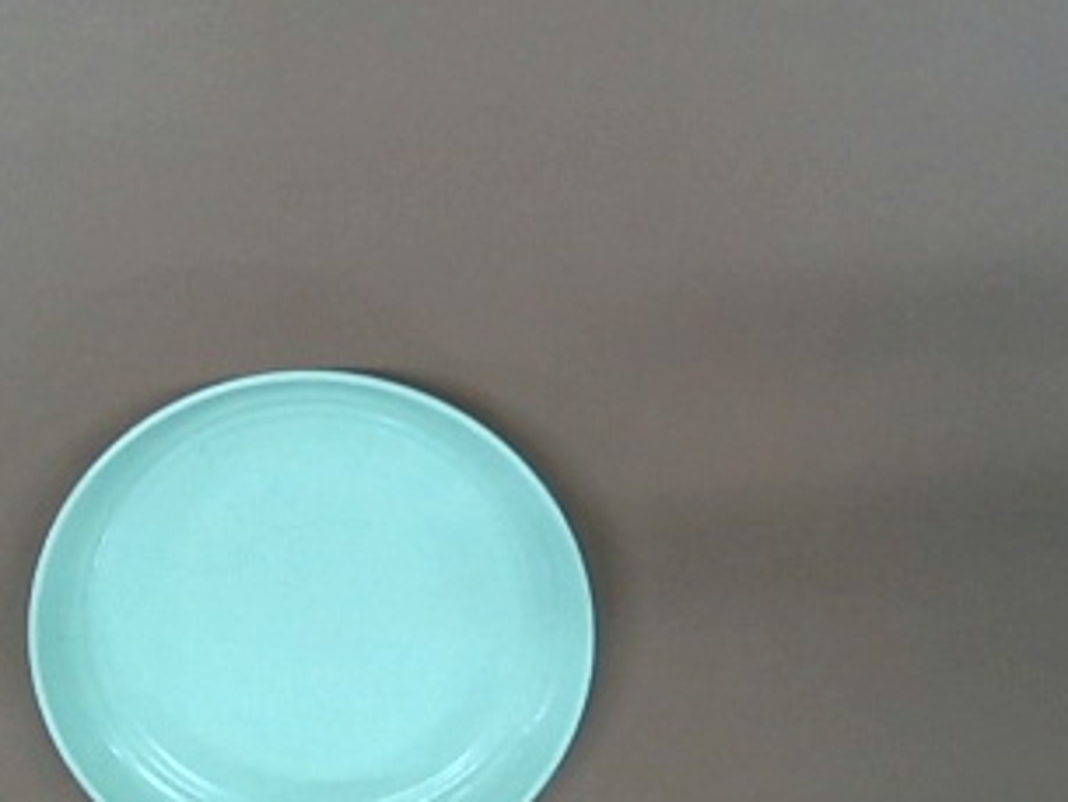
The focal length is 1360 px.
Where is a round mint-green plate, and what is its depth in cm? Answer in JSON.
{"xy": [309, 614], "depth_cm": 49.6}
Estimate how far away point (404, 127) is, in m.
0.461
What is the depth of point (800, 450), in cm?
48.7
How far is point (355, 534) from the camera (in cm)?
48.9
